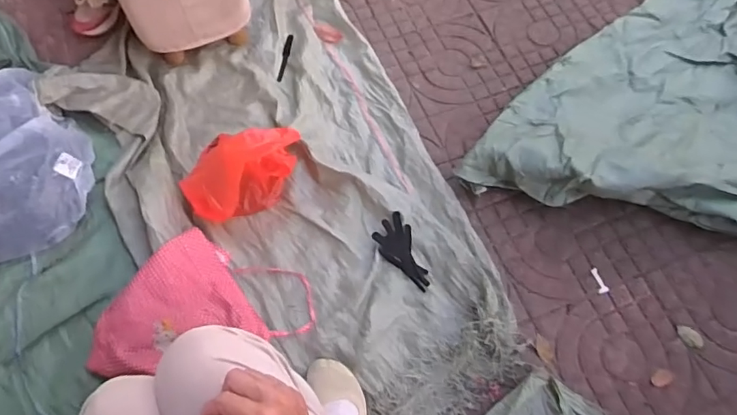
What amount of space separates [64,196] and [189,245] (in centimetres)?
26.0

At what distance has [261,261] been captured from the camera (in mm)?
977

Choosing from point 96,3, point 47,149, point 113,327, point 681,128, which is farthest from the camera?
point 96,3

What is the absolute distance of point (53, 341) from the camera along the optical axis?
897mm

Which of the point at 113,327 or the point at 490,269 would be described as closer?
the point at 113,327

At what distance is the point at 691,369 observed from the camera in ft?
2.96

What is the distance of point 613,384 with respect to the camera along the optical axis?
900 mm

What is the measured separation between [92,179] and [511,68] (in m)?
0.93

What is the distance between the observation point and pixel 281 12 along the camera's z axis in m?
1.21

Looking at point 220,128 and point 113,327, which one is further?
point 220,128

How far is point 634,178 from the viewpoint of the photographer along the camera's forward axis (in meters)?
0.93

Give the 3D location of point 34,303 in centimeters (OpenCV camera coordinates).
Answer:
(-59.2, 17.1, 90.1)

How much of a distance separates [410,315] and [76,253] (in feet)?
2.09

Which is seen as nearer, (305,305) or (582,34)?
(305,305)

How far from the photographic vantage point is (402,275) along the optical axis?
0.96 meters

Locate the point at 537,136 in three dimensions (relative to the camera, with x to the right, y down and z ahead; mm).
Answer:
(327, -139, 986)

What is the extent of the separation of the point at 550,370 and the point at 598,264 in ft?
0.76

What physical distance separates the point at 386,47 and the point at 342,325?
2.147ft

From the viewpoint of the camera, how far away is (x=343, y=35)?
3.897ft

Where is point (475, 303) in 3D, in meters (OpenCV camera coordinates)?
(0.193, 0.173, 0.921)

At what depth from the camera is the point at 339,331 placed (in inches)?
36.15

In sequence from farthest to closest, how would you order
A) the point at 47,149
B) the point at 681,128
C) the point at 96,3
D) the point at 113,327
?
the point at 96,3, the point at 681,128, the point at 47,149, the point at 113,327

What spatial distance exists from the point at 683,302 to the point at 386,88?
28.68 inches
